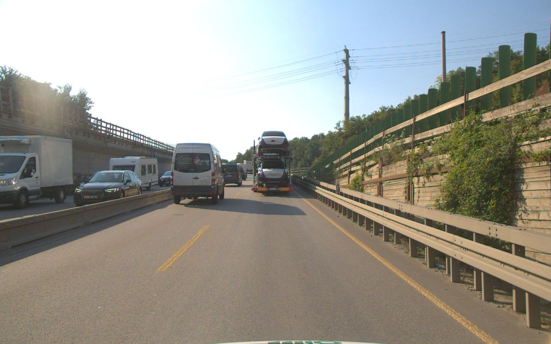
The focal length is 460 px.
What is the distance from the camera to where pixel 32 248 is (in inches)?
354

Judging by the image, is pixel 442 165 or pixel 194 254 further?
pixel 442 165

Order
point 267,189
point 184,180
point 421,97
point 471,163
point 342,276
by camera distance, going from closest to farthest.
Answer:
1. point 342,276
2. point 471,163
3. point 421,97
4. point 184,180
5. point 267,189

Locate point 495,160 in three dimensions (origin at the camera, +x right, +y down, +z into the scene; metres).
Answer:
(3.35, -0.13, 7.20)

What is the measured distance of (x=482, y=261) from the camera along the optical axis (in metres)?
5.72

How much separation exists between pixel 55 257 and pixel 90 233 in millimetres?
3072

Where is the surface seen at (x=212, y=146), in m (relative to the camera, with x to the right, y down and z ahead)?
(-2.99, -0.97, 20.51)

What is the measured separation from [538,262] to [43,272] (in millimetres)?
6553

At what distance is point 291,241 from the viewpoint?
1028cm

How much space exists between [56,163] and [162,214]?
7539 mm

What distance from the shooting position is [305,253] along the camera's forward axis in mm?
8826

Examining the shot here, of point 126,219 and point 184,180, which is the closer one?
point 126,219

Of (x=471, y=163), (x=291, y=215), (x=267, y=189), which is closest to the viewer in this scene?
(x=471, y=163)

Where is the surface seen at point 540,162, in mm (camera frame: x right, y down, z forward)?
(3578, -88, 6372)

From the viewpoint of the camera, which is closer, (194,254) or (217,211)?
(194,254)

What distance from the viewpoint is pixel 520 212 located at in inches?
276

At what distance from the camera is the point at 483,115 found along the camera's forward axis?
859 centimetres

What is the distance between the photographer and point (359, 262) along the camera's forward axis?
805 centimetres

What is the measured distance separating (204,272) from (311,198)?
715 inches

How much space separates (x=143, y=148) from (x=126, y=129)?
26.2ft

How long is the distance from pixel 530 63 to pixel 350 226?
685 cm

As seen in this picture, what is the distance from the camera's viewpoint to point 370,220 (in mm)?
12701

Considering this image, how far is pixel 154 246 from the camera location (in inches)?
374
